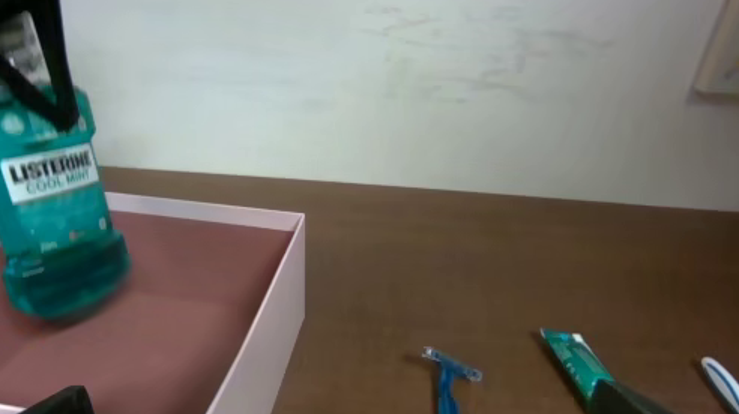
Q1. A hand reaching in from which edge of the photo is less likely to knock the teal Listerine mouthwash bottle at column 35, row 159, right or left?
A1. right

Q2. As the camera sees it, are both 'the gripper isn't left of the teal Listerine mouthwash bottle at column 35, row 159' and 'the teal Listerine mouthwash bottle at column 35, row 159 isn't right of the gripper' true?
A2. yes

